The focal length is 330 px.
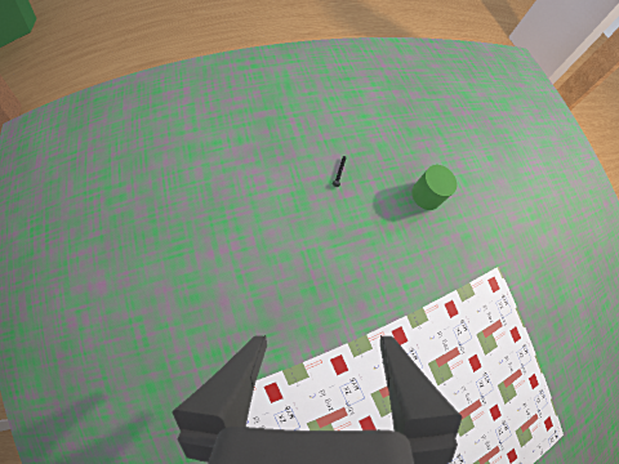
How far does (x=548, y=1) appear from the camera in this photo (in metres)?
1.354

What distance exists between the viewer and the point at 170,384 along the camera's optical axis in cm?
22.8

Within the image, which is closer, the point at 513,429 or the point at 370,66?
the point at 513,429

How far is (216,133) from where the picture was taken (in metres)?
0.305

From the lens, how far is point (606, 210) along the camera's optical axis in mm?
346

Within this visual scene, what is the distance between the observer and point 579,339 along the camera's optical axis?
0.903ft

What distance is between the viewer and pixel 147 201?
0.274 meters

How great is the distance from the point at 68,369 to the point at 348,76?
404 mm

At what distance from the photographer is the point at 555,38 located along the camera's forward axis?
4.703 ft

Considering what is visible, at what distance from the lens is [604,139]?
63.51 inches

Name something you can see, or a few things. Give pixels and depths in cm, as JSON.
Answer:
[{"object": "bolt", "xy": [339, 173], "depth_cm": 29.9}, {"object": "cylinder", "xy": [433, 187], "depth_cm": 27.5}]

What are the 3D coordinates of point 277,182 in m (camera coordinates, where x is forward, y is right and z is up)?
(0.295, -0.028, 0.044)

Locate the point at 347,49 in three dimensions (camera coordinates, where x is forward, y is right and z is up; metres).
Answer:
(0.367, 0.042, 0.224)

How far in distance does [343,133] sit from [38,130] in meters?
0.349

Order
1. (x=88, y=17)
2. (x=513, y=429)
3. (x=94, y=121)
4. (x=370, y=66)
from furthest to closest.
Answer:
(x=88, y=17) > (x=370, y=66) > (x=94, y=121) > (x=513, y=429)

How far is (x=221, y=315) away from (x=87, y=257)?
13.4 centimetres

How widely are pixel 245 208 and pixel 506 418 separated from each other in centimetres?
31.0

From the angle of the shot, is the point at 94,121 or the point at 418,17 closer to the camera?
the point at 94,121
